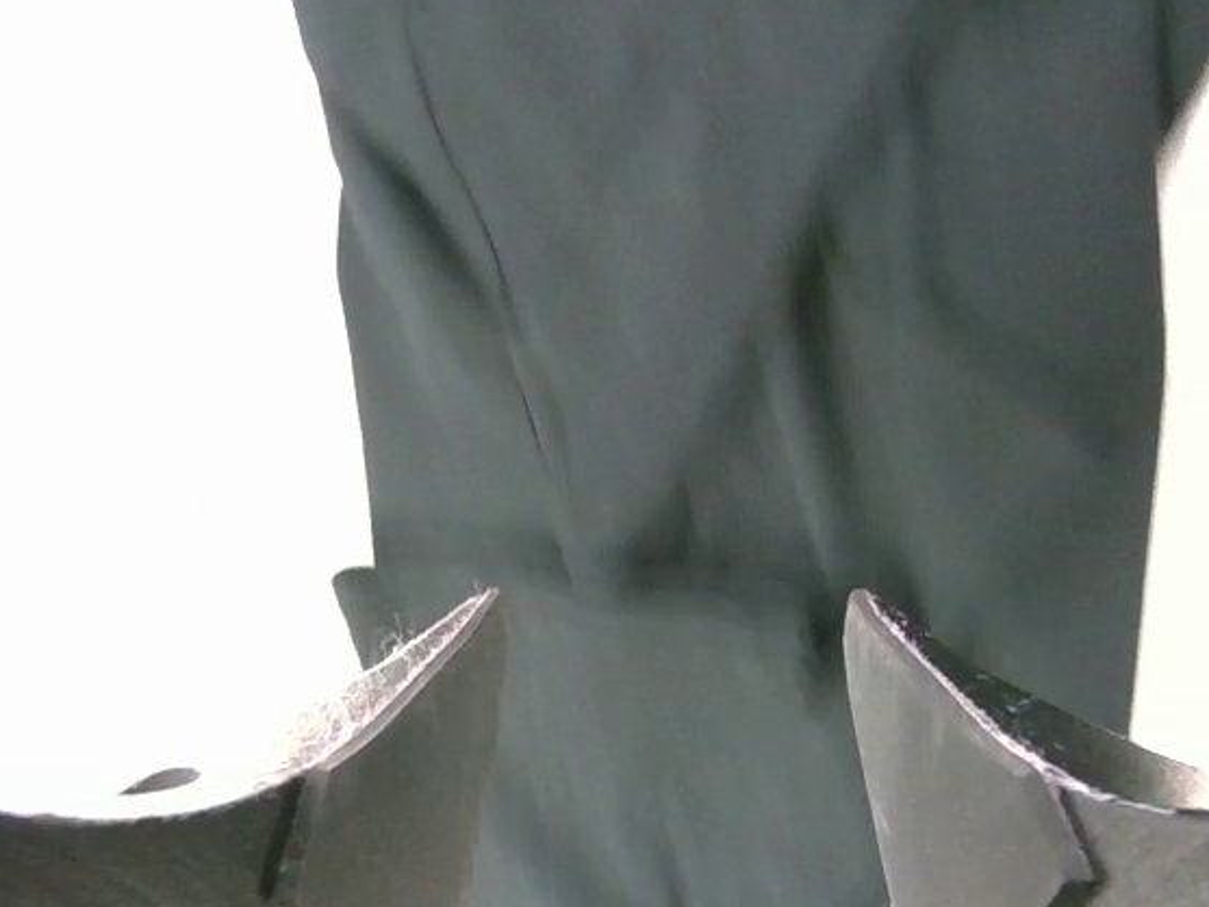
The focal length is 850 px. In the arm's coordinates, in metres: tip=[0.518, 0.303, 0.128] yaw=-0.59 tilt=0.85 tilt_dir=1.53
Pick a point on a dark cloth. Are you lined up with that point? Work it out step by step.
Dark cloth: pixel (756, 302)
Where the gripper would land, going straight down: (874, 513)
Offset right in the image ≈ -0.036 m
Offset up in the image ≈ 0.060 m
Image right, in the arm's axes = (cos(yaw), sin(yaw)) = (cos(-0.59), sin(-0.59)) = (0.831, -0.556)
Image up, in the arm's axes = (-sin(yaw), cos(yaw)) = (0.556, 0.831)
Move = offset right · image right + offset up · image up = -0.036 · (0.831, -0.556) + 0.060 · (0.556, 0.831) = (0.003, 0.070) m
Goal = tip + move = (0.518, 0.303) + (0.003, 0.070) = (0.521, 0.373) m
Distance to move = √(0.003² + 0.070²) = 0.070 m
Lined up (within 0.02 m)? 0.070 ≥ 0.02, so no
